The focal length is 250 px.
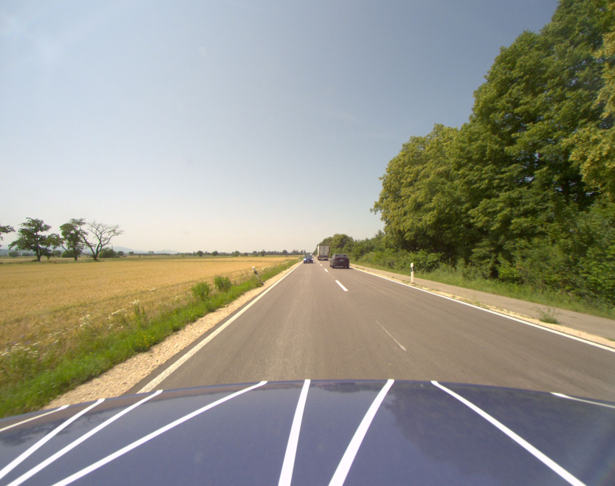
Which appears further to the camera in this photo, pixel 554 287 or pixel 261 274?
pixel 261 274

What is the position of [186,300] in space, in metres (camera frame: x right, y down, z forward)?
(-4.84, 2.30, 9.74)

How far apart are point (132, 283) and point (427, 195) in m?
23.6

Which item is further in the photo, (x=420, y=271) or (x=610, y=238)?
(x=420, y=271)

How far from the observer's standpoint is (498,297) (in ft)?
35.9

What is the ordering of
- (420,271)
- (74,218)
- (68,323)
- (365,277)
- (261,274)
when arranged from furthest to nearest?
(74,218) > (420,271) > (261,274) > (365,277) > (68,323)

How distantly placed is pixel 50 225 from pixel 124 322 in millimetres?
98190

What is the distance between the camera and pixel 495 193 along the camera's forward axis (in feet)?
44.8

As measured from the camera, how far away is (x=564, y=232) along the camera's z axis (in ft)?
29.2

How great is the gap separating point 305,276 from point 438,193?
13795 millimetres

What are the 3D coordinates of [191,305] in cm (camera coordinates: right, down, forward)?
(-406, 221, 856)

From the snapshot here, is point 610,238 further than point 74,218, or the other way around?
point 74,218

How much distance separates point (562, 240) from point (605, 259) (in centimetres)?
191

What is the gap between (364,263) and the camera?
4093 cm

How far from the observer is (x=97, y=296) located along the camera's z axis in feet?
35.4

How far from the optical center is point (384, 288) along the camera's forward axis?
11.8 meters

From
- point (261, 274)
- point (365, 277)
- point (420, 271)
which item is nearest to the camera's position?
point (365, 277)

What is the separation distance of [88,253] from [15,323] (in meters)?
94.1

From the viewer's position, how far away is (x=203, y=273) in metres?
23.6

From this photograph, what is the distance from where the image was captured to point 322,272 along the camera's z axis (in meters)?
21.6

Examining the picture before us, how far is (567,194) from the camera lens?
1442 centimetres

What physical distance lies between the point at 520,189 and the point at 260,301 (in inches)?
580

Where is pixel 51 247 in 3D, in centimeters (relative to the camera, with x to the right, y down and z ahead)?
(-7520, 149, 7263)
